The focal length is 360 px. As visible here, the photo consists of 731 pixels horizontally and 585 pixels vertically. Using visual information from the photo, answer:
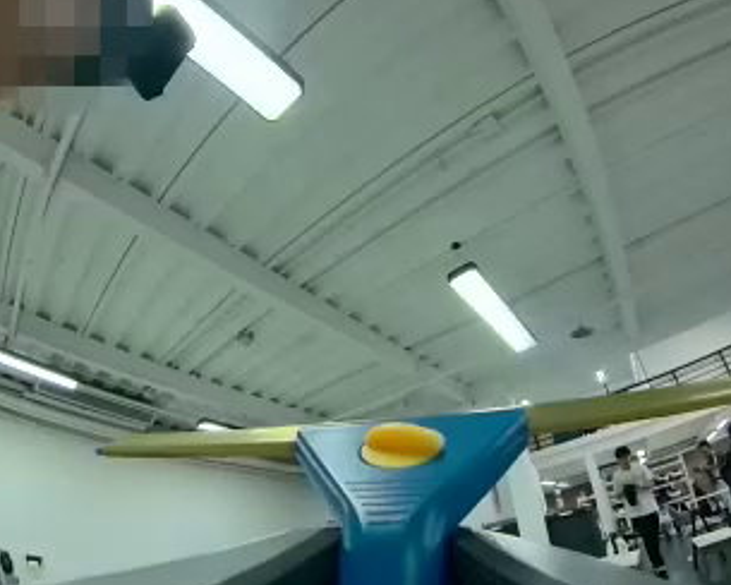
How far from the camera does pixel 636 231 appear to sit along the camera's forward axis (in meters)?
2.23

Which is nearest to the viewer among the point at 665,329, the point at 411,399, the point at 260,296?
the point at 260,296

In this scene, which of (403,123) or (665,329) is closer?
(403,123)

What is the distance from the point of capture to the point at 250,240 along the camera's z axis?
87.33 inches

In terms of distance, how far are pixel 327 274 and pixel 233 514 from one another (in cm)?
401.3

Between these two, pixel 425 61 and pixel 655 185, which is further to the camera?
pixel 655 185

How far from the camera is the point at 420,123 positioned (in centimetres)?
169.9

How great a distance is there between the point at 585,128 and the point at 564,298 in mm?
1717

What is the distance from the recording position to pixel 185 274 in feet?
7.83

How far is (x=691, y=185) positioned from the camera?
6.169 feet

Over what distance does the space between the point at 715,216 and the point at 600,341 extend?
1.68 meters

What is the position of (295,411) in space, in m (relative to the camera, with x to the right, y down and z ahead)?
(-0.869, 1.425, 4.227)

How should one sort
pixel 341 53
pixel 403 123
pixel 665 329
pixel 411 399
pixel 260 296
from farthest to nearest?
pixel 411 399 > pixel 665 329 > pixel 260 296 > pixel 403 123 > pixel 341 53

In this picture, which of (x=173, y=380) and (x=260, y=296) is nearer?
(x=260, y=296)

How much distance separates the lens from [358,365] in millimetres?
3478

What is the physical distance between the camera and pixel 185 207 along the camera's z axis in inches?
78.16

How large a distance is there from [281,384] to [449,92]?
3.10 m

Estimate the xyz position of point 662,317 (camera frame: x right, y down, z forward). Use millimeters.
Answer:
(2959, 147, 2942)

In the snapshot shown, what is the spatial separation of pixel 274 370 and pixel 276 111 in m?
2.65

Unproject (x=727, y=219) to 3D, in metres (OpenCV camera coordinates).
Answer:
(2.779, -0.710, 2.068)

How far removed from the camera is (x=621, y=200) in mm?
2022

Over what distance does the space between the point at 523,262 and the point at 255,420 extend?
3.41m

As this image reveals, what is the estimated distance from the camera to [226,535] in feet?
13.42
